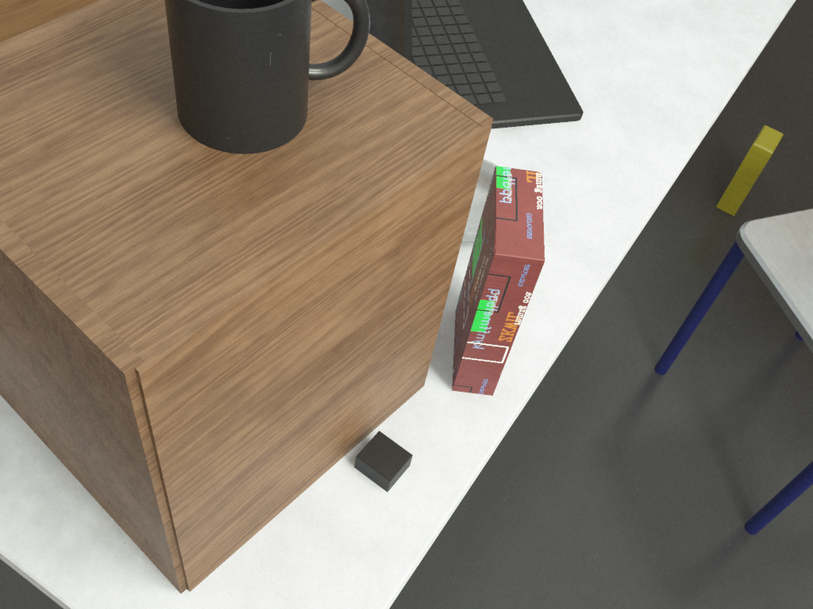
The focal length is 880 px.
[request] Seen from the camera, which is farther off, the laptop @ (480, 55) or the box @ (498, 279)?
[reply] the laptop
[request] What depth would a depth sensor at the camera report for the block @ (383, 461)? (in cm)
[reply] approximately 73.1 centimeters
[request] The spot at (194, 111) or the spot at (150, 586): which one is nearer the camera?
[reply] the spot at (194, 111)
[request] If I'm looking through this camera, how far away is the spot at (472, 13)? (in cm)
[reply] approximately 113.9 centimeters
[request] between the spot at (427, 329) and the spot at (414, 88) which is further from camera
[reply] the spot at (427, 329)
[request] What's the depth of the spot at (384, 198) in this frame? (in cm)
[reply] approximately 50.6 centimeters
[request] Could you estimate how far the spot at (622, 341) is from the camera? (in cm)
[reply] approximately 196.6 centimeters
